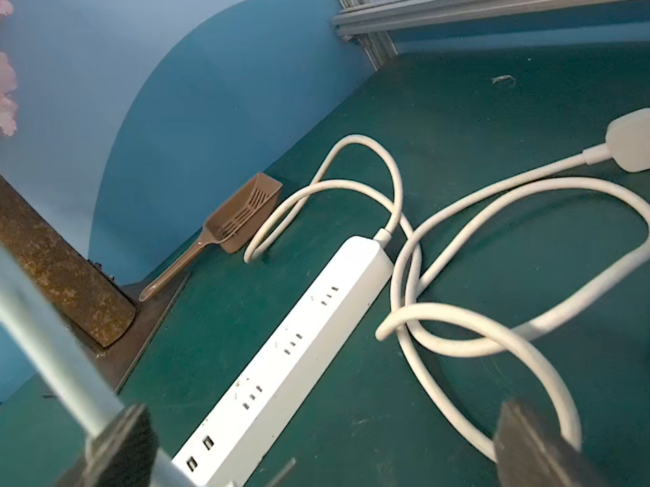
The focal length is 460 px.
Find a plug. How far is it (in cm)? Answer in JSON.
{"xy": [642, 143], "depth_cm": 29.9}
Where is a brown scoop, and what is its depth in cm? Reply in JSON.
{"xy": [258, 189], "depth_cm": 60.2}
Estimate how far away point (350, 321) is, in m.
0.341
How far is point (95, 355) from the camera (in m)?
0.518
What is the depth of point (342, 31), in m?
0.720
